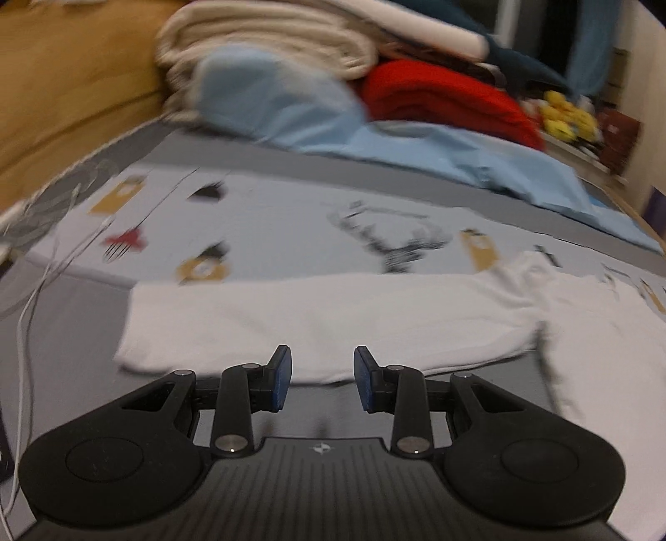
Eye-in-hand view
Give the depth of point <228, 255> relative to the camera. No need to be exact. Approximately 37 cm
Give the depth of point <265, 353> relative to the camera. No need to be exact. Approximately 27 cm
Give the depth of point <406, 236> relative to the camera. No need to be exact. Approximately 45 cm
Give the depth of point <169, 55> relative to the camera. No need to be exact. Approximately 65 cm
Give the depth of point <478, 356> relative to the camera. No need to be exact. Approximately 29 cm
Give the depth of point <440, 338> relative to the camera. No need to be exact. Approximately 31 cm
